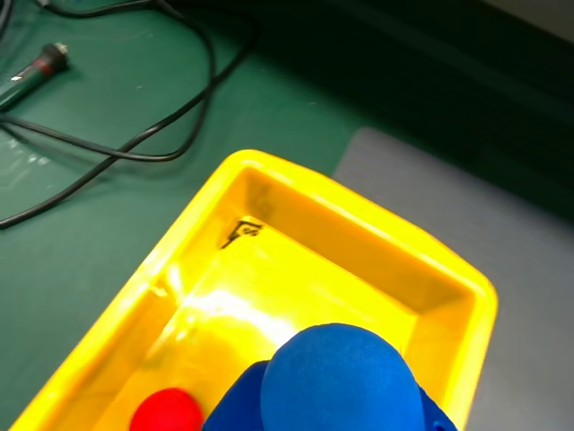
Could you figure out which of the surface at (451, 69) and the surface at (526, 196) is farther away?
My answer is the surface at (451, 69).
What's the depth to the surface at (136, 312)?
I'd say 12.3 cm.
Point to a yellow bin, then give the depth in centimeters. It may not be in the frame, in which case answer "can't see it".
(354, 210), 14.6 cm
